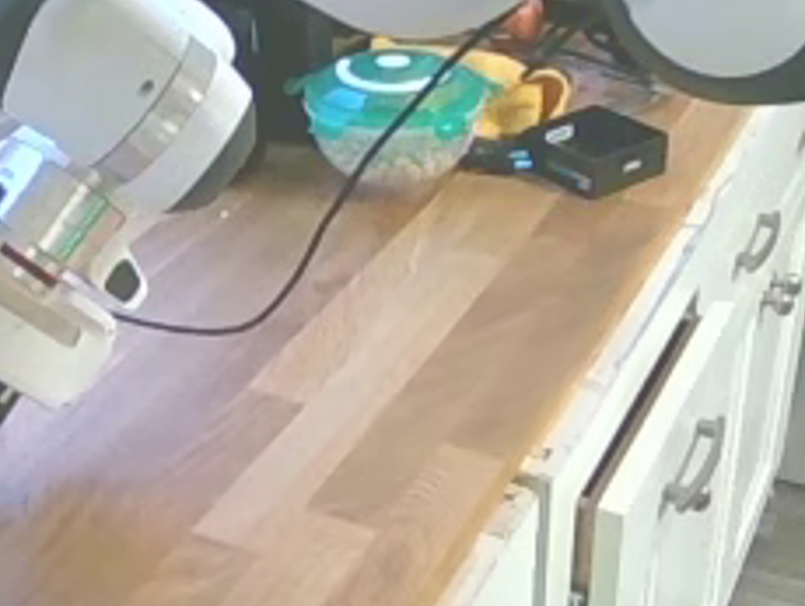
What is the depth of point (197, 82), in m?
0.733
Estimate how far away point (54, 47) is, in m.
0.696
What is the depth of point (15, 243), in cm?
81.3
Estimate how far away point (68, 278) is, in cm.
85.1
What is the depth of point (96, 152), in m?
0.731
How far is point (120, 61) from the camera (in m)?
0.712
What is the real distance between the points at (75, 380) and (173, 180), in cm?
20.6
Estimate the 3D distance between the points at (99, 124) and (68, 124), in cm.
1.7
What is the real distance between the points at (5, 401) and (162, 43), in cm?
26.9
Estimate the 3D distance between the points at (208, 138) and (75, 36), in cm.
8.9
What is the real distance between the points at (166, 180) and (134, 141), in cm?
2.8
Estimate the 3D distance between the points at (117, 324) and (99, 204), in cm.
10.2
